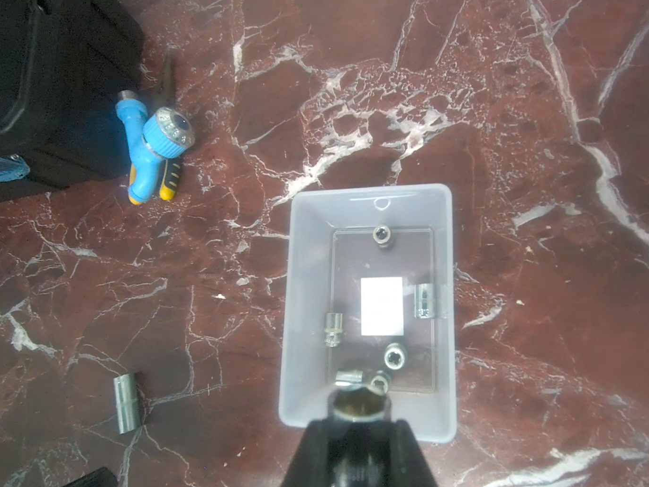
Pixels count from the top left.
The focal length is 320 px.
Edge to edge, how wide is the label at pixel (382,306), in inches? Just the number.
1.4
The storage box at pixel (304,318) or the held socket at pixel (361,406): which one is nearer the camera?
held socket
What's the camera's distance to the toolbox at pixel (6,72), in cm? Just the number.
24.2
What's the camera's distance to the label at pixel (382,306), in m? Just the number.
0.272
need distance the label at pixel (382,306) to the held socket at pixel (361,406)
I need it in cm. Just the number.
19.1
